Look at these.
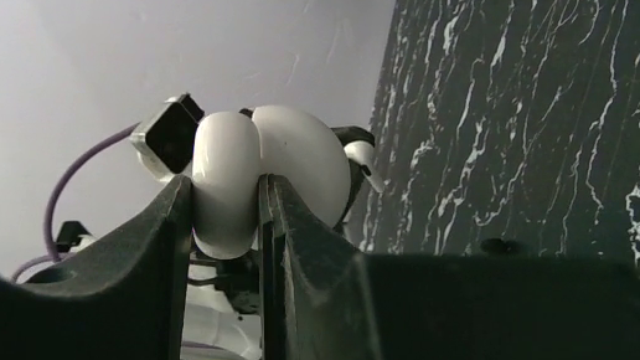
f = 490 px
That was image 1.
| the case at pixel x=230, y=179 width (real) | 0.018 m |
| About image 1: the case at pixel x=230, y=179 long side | 0.043 m |
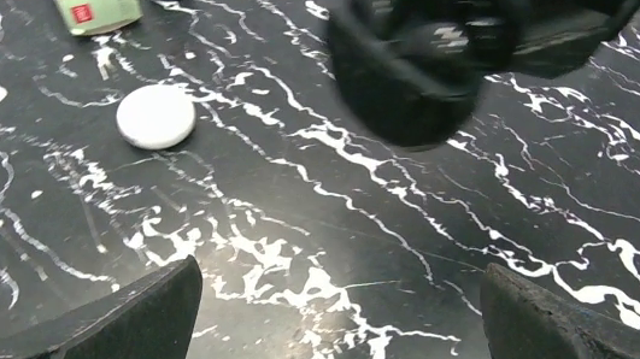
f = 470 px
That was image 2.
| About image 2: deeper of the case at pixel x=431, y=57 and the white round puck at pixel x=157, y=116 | the white round puck |
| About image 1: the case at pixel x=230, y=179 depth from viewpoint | 0.134 m |
